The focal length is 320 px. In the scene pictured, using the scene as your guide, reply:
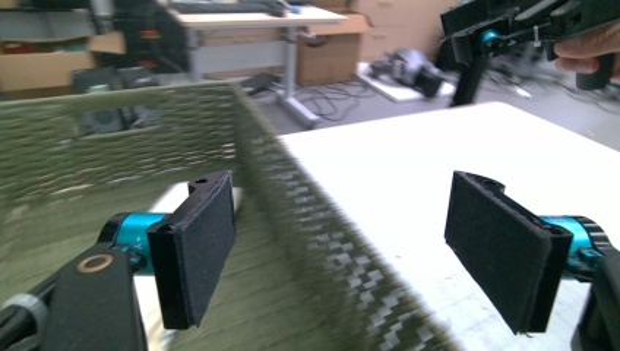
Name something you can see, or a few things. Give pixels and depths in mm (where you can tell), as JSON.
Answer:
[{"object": "green woven basket", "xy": [293, 182], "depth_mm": 262}, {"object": "pale folded cloth", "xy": [171, 201]}, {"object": "white mat", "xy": [408, 168], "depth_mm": 477}]

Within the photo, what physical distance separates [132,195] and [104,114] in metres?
1.232

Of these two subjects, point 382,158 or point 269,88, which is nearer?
point 382,158

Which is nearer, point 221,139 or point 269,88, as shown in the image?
point 221,139

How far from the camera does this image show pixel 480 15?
30.6 cm

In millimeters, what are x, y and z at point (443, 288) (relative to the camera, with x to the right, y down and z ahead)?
(130, 110, 304)

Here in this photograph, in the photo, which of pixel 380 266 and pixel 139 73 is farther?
pixel 139 73

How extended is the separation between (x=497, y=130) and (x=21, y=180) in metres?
0.749

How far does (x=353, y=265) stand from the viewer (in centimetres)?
20.2

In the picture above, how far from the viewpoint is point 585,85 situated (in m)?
0.288

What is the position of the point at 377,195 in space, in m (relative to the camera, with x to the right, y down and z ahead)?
(0.091, 0.028, 0.420)

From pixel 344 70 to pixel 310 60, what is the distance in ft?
1.087

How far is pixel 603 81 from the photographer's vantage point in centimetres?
28.0

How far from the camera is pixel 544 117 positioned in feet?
7.624

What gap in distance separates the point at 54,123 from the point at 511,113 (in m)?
0.827

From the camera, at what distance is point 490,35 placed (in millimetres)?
256

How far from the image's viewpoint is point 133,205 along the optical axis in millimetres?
358

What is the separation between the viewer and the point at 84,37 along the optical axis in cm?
227.3
